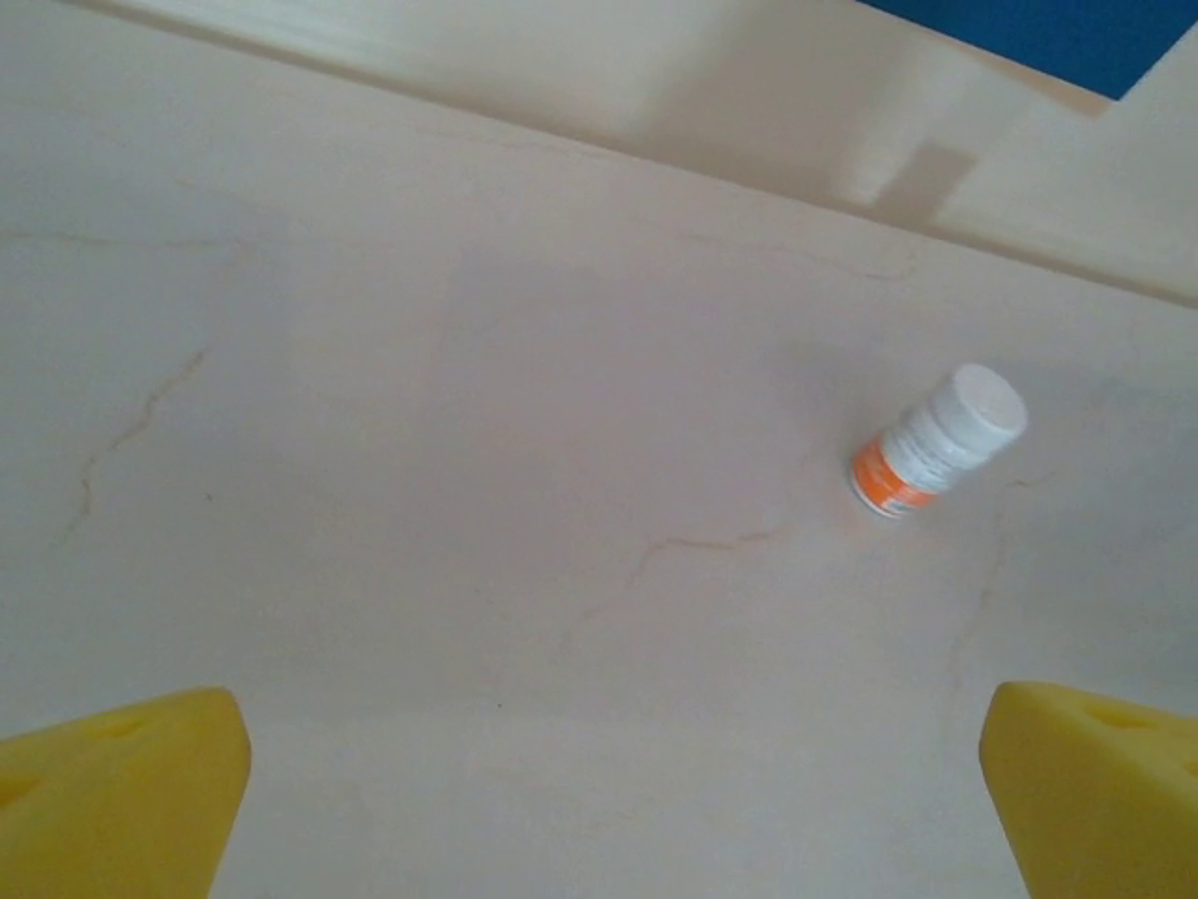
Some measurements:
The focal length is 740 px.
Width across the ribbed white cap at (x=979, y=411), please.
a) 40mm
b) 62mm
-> a
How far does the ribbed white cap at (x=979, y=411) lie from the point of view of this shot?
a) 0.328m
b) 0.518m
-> a
